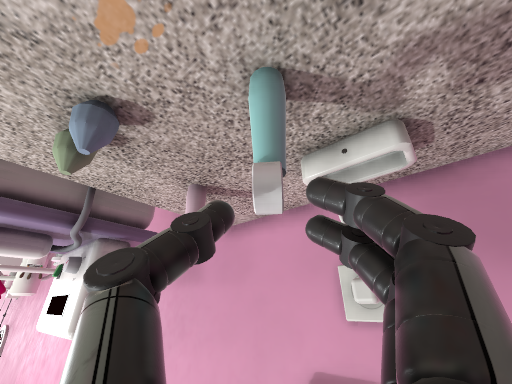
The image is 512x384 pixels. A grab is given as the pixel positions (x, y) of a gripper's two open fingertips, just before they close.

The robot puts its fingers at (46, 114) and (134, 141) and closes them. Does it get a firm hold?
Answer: Yes

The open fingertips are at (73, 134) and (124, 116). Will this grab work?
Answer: Yes

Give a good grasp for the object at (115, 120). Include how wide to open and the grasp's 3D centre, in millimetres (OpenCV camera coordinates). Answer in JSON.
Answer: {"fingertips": [[60, 114], [123, 130]], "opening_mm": 53, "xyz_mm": [-161, -68, 224]}

